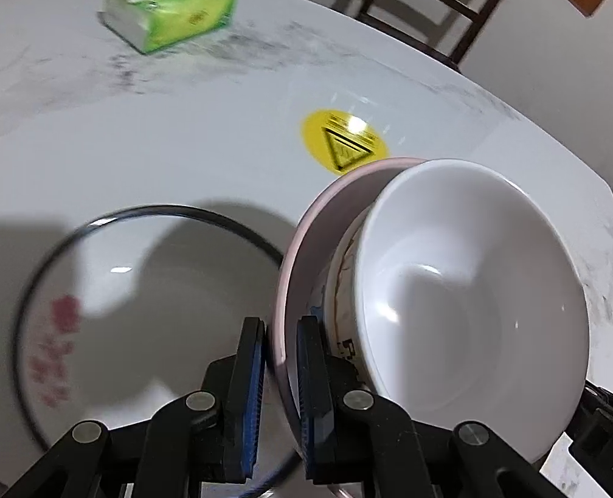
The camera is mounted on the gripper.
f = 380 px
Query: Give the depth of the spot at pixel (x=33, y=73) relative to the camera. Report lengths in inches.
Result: approximately 11.0 inches
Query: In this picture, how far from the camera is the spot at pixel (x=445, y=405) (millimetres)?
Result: approximately 148 millimetres
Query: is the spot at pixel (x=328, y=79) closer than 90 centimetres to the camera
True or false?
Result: true
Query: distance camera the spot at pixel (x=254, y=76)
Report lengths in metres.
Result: approximately 0.379 metres
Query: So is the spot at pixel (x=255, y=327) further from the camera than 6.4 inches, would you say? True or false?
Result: false
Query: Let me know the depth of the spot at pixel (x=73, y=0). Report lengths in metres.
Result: approximately 0.351 metres
